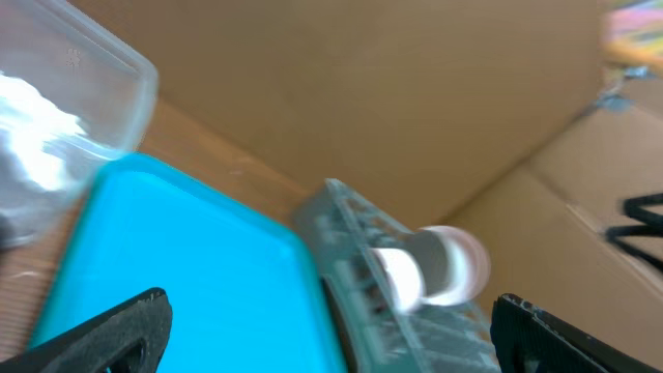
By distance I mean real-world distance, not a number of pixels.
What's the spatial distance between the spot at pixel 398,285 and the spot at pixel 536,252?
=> around 61.8cm
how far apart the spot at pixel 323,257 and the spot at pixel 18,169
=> around 37.7cm
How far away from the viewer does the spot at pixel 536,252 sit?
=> around 90.1cm
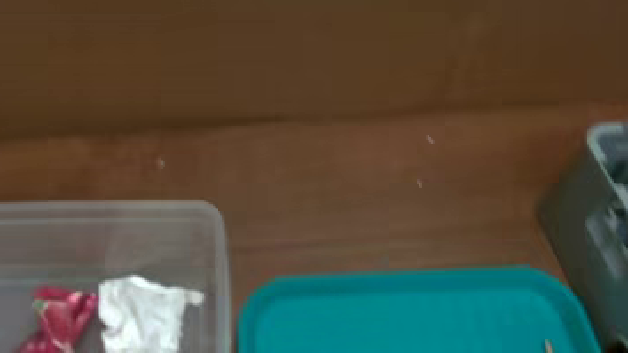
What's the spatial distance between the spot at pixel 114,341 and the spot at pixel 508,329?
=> around 33.5cm
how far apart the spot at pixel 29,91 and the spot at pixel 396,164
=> around 38.8cm
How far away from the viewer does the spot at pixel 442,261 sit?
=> around 55.2cm
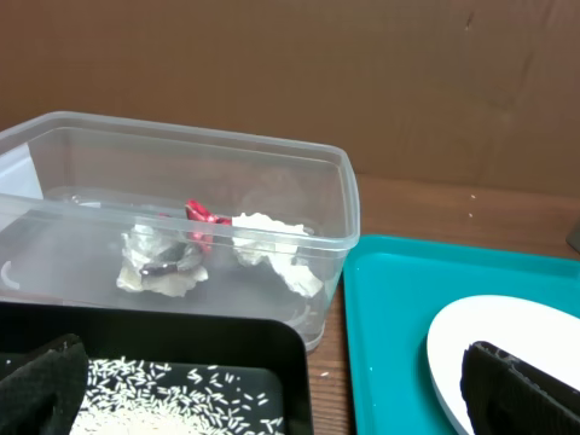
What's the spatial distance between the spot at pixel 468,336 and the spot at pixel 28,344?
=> around 33.1cm
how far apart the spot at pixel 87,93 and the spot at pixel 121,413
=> around 50.3cm
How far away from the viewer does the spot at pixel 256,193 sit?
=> around 43.4cm
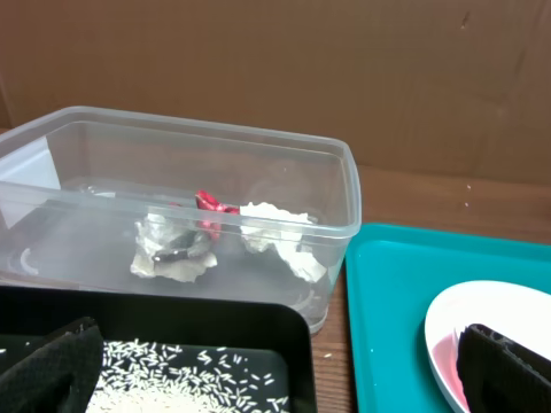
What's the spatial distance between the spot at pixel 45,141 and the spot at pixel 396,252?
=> around 38.6cm
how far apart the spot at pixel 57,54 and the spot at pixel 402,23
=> around 51.4cm
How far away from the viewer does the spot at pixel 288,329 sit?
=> around 26.9cm
